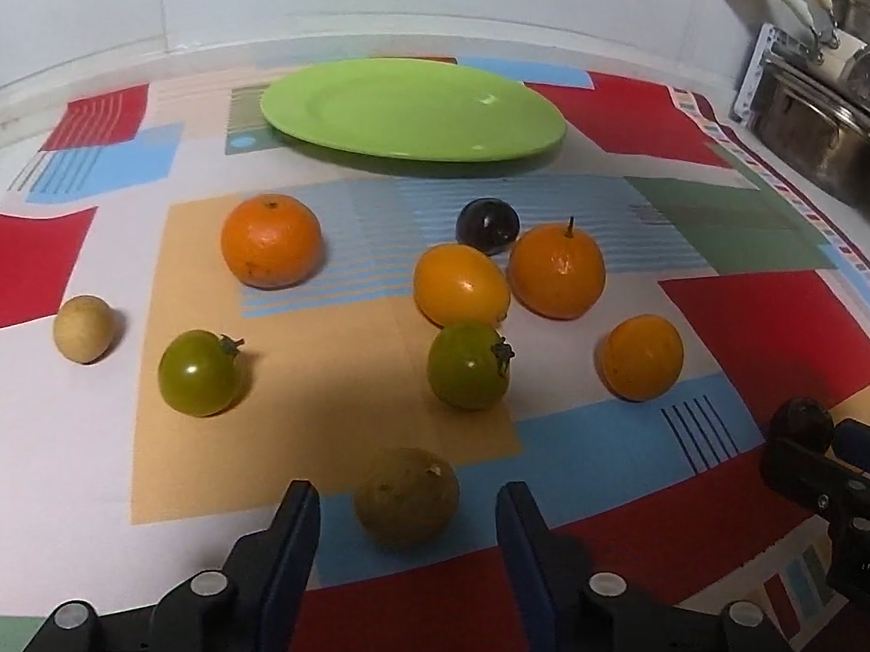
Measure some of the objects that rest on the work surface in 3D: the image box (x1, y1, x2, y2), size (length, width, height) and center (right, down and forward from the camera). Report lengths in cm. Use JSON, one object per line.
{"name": "small beige round fruit", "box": [353, 448, 459, 549], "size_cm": [2.4, 2.3, 2.4], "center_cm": [-0.8, 4.9, 12.1]}
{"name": "green tomato", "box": [158, 330, 243, 417], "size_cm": [2.5, 1.9, 2.5], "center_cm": [-7.4, 1.7, 14.1]}
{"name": "green tomato", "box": [427, 321, 514, 411], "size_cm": [2.5, 2.1, 2.4], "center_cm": [1.0, 1.6, 15.6]}

